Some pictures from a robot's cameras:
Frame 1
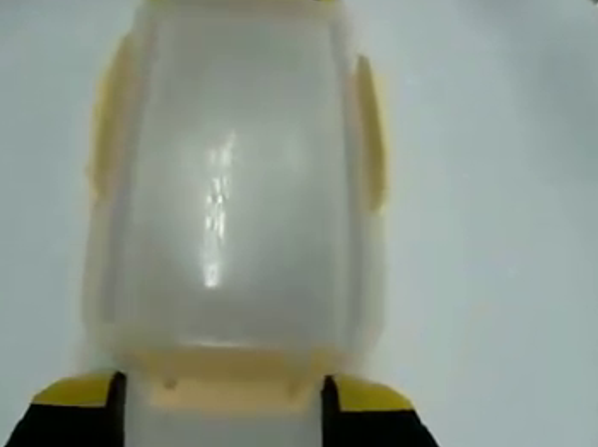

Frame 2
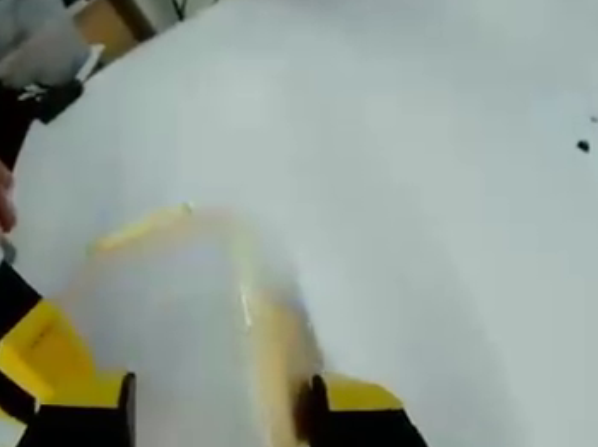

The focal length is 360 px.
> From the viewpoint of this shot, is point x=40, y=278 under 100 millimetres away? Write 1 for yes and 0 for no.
0
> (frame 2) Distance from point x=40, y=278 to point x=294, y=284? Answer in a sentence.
Point x=40, y=278 lies at a distance from point x=294, y=284 of about 242 millimetres.
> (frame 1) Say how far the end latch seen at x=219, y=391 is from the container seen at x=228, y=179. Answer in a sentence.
The straight-line distance between the end latch seen at x=219, y=391 and the container seen at x=228, y=179 is 79 millimetres.
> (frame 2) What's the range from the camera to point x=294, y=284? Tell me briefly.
Along the camera's viewing axis, point x=294, y=284 is 201 millimetres out.
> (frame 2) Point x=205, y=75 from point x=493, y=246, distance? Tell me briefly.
Between point x=205, y=75 and point x=493, y=246, the distance is 323 millimetres.
